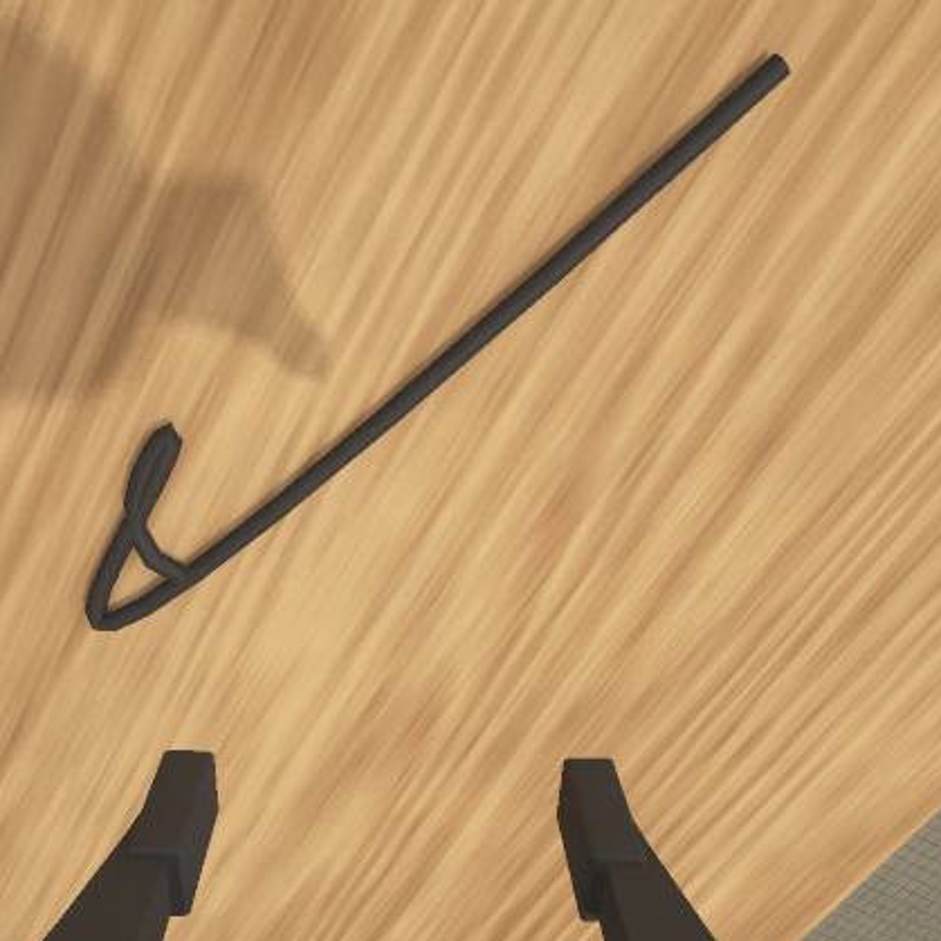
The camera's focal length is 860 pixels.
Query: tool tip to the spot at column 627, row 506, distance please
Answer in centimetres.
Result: 12.4 centimeters
